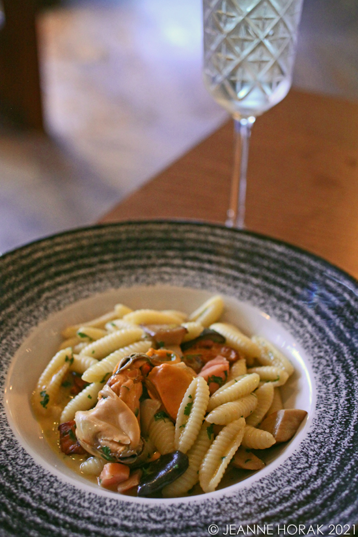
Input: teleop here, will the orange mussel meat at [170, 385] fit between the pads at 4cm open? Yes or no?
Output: yes
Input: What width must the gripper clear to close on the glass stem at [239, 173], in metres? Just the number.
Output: 0.008
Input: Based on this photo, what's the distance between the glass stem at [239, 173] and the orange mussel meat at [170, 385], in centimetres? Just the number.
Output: 16.9
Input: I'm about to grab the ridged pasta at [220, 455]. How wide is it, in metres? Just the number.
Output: 0.010
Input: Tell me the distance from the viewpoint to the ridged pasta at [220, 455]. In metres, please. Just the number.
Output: 0.318
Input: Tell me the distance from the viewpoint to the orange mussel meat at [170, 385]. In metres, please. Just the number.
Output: 0.332
